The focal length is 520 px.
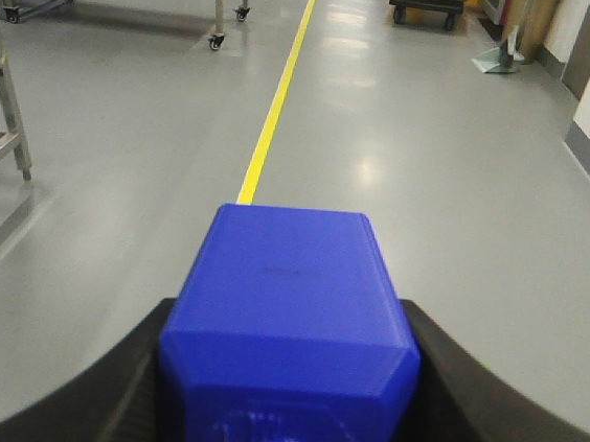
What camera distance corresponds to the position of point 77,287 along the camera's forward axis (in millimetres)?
1510

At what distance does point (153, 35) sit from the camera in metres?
3.471

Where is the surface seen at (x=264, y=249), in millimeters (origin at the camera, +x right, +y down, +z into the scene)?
(-8, 7, 136)

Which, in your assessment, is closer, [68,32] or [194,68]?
[194,68]

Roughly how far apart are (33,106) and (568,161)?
252.1 cm

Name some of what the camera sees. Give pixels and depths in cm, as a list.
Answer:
- blue plastic container (288, 319): 10.5 cm

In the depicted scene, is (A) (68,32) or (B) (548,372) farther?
(A) (68,32)

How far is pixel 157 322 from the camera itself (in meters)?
0.106

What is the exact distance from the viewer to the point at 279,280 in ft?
0.401

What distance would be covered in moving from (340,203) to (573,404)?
0.986m

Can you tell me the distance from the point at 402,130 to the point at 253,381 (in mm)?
2582

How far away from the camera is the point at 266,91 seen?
2.839 m

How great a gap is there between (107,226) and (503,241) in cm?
138.4

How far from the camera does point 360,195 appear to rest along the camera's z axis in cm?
203.6

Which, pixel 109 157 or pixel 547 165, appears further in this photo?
pixel 547 165

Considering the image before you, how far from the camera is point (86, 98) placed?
2.572 meters

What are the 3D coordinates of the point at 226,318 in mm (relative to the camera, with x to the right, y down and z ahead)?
(-14, 19, 104)

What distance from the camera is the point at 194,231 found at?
1.766m
